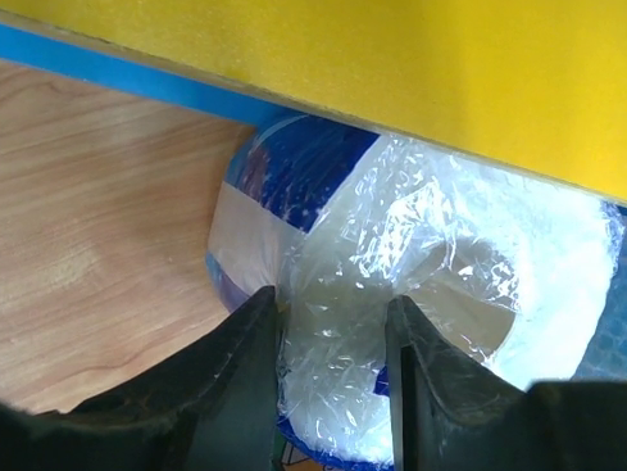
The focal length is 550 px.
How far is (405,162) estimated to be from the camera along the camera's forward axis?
13.5cm

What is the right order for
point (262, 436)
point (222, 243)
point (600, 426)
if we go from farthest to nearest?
point (222, 243)
point (262, 436)
point (600, 426)

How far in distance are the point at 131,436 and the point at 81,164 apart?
0.581 ft

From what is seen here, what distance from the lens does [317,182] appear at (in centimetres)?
13.8

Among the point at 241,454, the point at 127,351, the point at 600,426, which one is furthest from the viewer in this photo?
the point at 127,351

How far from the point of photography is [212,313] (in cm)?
24.7

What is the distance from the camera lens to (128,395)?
0.267ft

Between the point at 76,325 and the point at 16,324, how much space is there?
2.1 cm

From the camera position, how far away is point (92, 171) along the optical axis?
8.48 inches

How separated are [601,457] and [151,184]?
0.701 ft

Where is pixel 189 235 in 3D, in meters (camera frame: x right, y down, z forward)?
(-0.052, 0.000, 0.236)

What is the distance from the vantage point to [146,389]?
0.084m

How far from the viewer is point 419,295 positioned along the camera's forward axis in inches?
5.65

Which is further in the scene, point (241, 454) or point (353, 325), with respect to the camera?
point (353, 325)

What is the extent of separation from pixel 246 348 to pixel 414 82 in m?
0.060

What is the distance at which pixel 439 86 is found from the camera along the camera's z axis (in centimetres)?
10.3

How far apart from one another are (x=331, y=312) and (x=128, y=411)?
7.1 centimetres

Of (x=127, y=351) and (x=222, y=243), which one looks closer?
(x=222, y=243)

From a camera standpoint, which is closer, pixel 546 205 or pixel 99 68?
pixel 546 205

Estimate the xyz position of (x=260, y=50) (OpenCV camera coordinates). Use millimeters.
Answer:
(-8, -29, 88)

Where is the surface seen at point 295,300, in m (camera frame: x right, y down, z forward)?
(-0.004, 0.016, 0.136)

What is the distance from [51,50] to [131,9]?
138mm

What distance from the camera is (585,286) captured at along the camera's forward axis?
15.6 centimetres
